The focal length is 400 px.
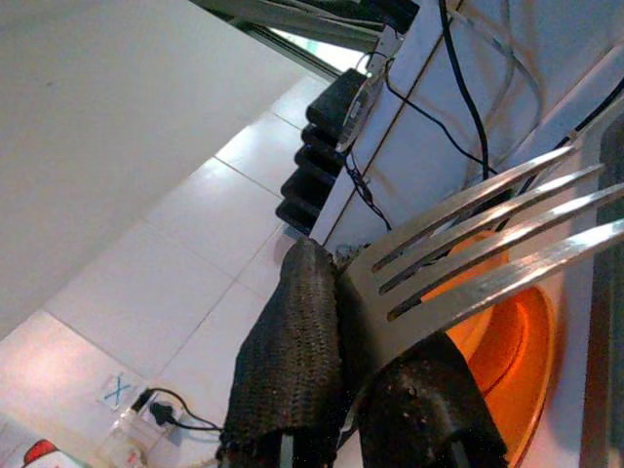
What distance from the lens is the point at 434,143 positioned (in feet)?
1.892

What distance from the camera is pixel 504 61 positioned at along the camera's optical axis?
0.466m

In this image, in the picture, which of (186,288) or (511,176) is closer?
(511,176)

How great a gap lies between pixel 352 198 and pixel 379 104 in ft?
0.734

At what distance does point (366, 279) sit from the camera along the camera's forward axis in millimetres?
74

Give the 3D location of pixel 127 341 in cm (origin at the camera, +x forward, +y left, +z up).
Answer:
(83.7, 40.3, -24.5)

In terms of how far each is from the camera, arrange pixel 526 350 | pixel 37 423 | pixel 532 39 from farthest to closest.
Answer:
pixel 37 423
pixel 532 39
pixel 526 350

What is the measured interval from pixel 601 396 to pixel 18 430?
0.918m

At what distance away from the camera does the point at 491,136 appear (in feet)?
1.756

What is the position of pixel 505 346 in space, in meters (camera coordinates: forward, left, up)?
(0.313, -0.155, -0.095)

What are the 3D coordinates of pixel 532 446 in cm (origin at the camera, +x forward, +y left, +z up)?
(24.5, -13.9, -13.8)

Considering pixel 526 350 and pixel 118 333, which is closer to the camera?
pixel 526 350

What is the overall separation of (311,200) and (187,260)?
34.3 cm

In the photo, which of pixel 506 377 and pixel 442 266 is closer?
pixel 442 266

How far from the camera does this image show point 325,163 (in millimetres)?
820

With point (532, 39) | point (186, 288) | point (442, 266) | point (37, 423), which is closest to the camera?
point (442, 266)

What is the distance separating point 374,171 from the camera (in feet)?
2.244

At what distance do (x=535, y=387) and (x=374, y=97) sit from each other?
1.335 ft

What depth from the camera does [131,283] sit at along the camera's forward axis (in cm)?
90.0

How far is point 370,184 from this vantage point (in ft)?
2.347

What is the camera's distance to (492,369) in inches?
12.49

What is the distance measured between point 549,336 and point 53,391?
87.6 cm

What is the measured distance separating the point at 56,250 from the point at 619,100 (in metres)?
1.062
